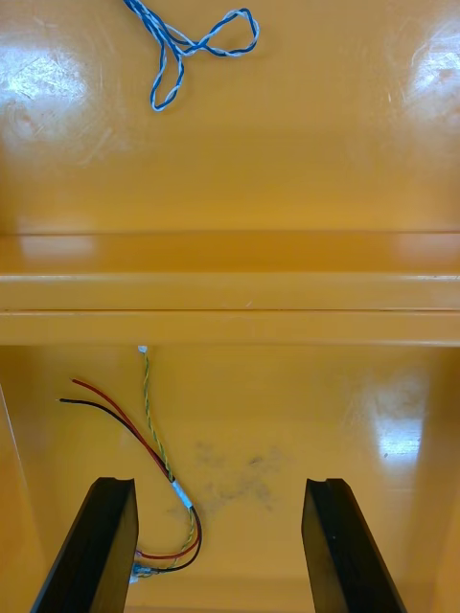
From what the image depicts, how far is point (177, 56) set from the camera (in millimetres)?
170

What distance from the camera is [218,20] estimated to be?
16.6cm

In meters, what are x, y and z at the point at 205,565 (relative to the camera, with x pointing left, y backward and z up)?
(0.012, -0.285, -0.198)

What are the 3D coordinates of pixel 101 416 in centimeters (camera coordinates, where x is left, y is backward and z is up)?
(7.8, -24.2, -7.1)

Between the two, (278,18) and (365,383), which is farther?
(365,383)

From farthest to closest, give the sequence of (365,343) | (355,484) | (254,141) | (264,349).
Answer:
(355,484)
(264,349)
(254,141)
(365,343)

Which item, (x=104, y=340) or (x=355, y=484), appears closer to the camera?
(x=104, y=340)

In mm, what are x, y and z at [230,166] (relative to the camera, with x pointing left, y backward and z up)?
(-4, -187, 69)

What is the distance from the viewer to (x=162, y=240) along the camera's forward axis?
188mm

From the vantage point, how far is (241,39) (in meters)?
0.168

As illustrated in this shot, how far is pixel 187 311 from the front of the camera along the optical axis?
146 mm

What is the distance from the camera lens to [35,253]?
17.3cm

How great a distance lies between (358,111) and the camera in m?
0.177

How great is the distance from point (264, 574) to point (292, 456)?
114mm

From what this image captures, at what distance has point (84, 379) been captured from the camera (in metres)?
0.233

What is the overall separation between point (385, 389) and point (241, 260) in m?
0.135

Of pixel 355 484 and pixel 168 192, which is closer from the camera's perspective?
pixel 168 192

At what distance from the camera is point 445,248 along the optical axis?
0.567 feet

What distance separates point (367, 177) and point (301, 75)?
0.057 meters

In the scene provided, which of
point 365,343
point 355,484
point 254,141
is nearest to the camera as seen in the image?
point 365,343

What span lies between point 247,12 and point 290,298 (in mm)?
129

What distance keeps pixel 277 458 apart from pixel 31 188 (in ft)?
0.714

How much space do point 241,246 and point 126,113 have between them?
3.35 inches
